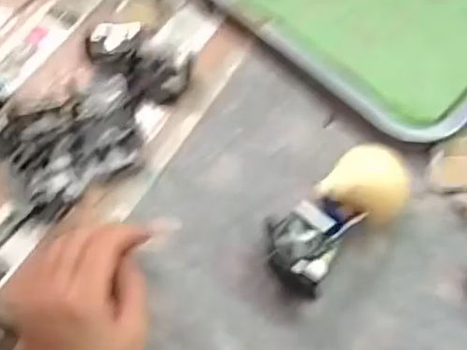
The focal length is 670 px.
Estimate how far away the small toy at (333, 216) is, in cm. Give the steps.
Edges: (274, 276), (398, 154)
Real span ≈ 10.8 cm
Span in the image = √((398 - 274)² + (276 - 154)²) = 174 px
Distance = focal length · real span / span in the image = 670 · 10.8 / 174 = 41.6 cm
